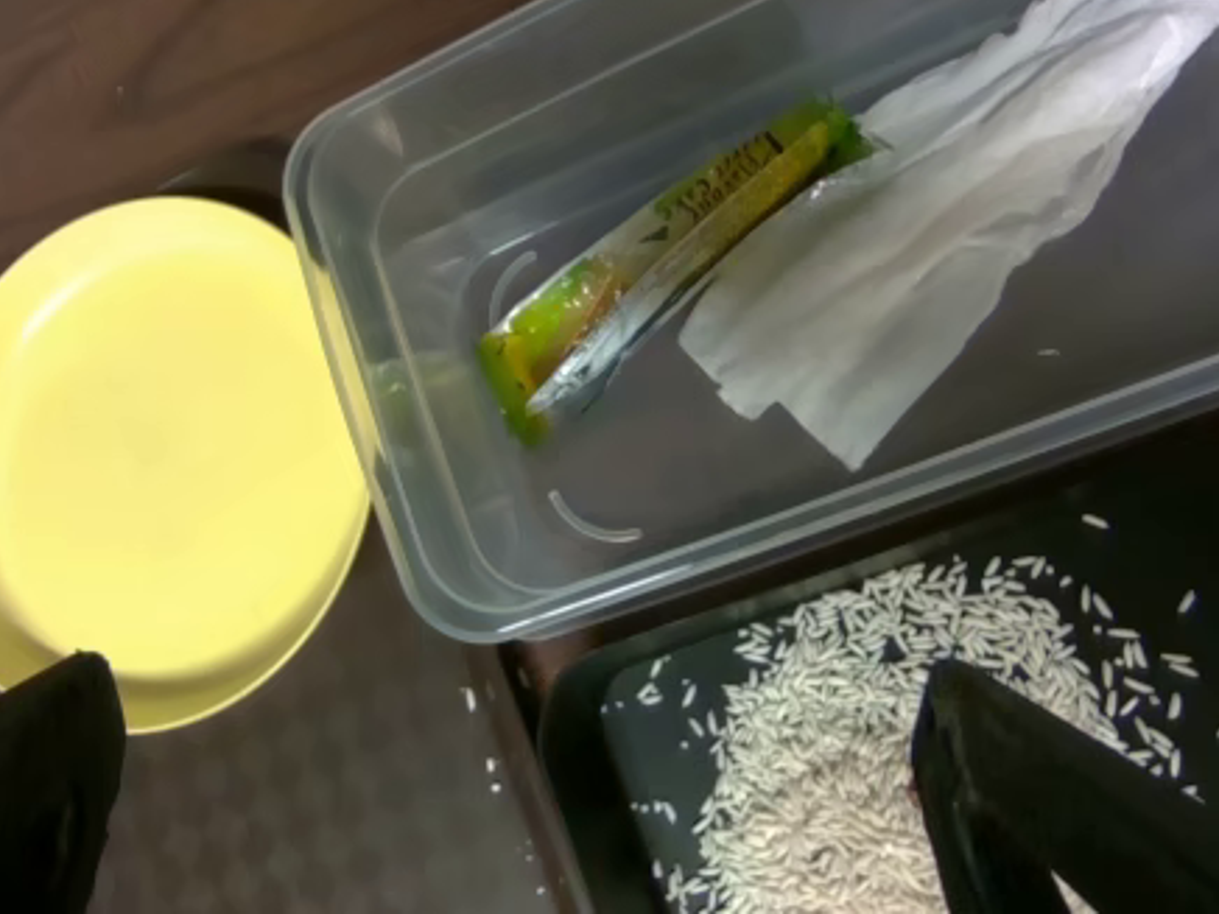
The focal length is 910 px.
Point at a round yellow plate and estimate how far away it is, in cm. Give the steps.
Location: (143, 510)
Edge pixels: (57, 233), (201, 715)
Size in pixels = √((201 - 57)² + (715 - 233)²) = 503 px
True size ≈ 18.4 cm
Distance = focal length × true size / size in pixels = 910 × 18.4 / 503 = 33.3 cm
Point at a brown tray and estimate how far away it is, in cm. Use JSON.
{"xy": [320, 803], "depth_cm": 29.4}
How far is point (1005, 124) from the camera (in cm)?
25.5
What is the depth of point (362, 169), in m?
0.226
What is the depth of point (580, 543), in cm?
27.8
